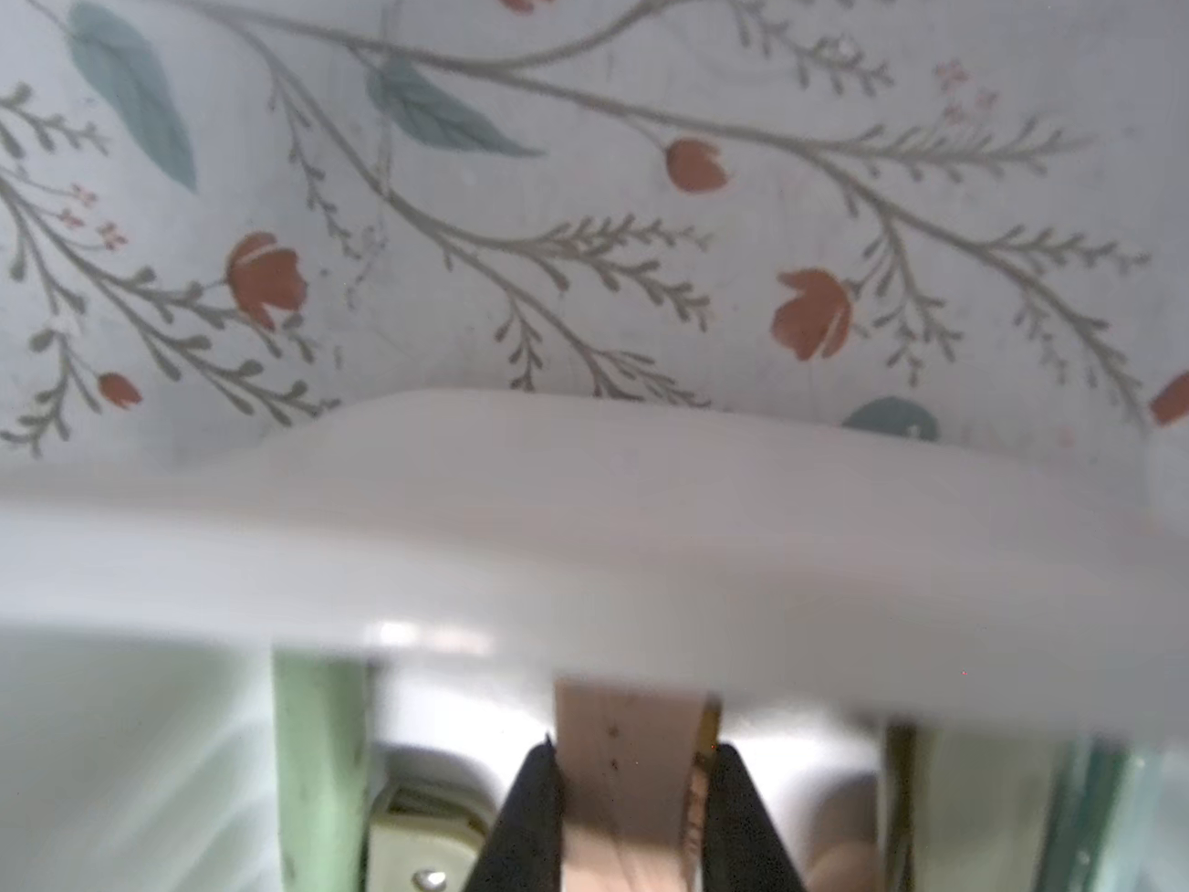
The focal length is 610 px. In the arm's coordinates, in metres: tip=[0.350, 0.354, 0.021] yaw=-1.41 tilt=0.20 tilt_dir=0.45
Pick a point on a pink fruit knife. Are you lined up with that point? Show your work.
Pink fruit knife: pixel (622, 786)
Spot straight below the gripper: (644, 780)
Error right in the image ≈ -0.002 m
Error up in the image ≈ 0.007 m
Image right, in the arm's axes = (cos(yaw), sin(yaw)) = (cos(-1.41), sin(-1.41)) = (0.160, -0.987)
Image up, in the arm's axes = (-sin(yaw), cos(yaw)) = (0.987, 0.160)
Move = error right × image right + error up × image up = -0.002 × (0.160, -0.987) + 0.007 × (0.987, 0.160) = (0.007, 0.003) m
Goal = tip + move = (0.350, 0.354) + (0.007, 0.003) = (0.357, 0.357) m
Distance to move = √(0.007² + 0.003²) = 0.008 m
Lined up (within 0.02 m)? 0.008 < 0.02, so yes
